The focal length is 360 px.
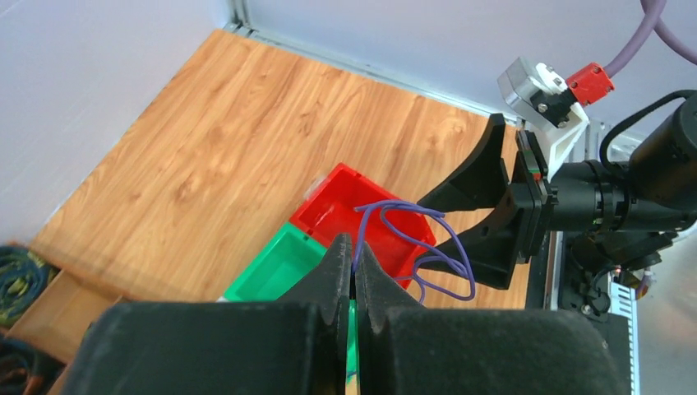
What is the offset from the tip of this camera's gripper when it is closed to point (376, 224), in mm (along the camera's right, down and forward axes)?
(35, 17, 407)

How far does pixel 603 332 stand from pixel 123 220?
72.7 centimetres

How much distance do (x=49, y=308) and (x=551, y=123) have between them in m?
0.579

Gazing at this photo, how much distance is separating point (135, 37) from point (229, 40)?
20.4 cm

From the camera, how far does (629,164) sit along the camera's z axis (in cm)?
25.7

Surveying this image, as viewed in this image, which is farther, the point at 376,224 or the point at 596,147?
the point at 596,147

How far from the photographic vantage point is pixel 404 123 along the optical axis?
26.14 inches

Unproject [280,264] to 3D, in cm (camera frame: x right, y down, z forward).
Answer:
(-10.7, 9.1, 51.2)

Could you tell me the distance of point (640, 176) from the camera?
0.240 m

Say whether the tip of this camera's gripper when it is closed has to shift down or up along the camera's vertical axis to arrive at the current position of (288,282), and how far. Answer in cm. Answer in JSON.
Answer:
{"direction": "down", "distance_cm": 9.7}

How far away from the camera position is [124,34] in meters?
0.534

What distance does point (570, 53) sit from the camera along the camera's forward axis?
620 millimetres

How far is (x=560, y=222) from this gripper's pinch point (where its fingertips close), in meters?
0.198

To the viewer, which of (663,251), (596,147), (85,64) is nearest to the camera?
(85,64)

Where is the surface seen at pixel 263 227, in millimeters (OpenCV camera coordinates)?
(-140, 40, 544)

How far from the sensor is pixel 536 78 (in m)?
0.225

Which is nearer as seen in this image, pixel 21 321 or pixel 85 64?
pixel 21 321

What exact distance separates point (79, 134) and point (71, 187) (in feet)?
0.271

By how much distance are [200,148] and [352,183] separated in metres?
0.276

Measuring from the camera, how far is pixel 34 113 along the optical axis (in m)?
0.450

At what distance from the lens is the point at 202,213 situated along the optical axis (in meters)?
0.545

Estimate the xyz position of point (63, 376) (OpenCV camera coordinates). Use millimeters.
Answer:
(-319, 192, 385)

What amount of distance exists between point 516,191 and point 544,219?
0.116ft

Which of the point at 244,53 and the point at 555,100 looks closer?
the point at 555,100

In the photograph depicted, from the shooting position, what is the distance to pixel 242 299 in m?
0.440

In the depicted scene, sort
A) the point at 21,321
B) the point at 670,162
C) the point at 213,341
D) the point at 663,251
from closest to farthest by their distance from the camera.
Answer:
the point at 213,341 → the point at 670,162 → the point at 21,321 → the point at 663,251

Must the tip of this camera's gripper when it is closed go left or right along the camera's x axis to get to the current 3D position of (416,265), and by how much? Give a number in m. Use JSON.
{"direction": "right", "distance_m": 0.055}
